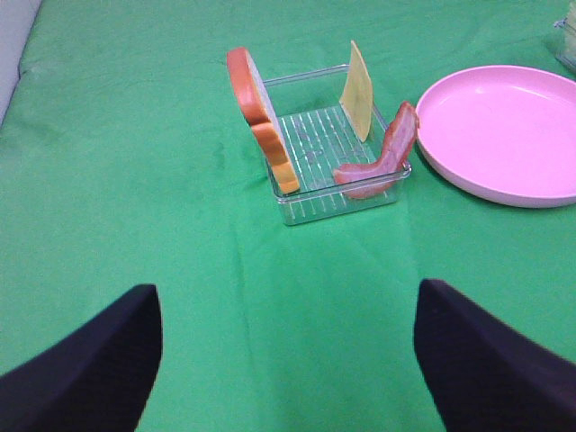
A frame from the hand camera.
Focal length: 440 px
Suppose someone pokes the ham strip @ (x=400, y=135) so it slides left in the picture; does it go toward the centre or away from the centre of the frame? -> toward the centre
For someone behind the camera facing the same way, is the ham strip on their left-hand side? -> no
